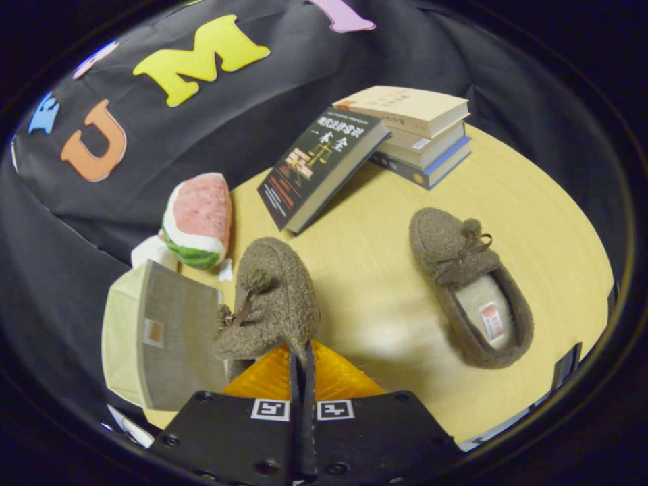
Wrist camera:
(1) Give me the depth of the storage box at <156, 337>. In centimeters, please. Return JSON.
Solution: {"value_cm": 19.5}
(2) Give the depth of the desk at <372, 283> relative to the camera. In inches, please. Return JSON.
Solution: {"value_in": 11.7}
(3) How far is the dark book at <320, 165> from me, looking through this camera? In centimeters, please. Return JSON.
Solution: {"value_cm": 36.6}
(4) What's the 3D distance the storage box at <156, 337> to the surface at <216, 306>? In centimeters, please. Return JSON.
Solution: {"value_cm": 15.9}
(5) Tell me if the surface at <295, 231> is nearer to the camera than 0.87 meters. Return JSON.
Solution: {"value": true}
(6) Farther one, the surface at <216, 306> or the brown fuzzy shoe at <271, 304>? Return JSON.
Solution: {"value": "surface at <216, 306>"}
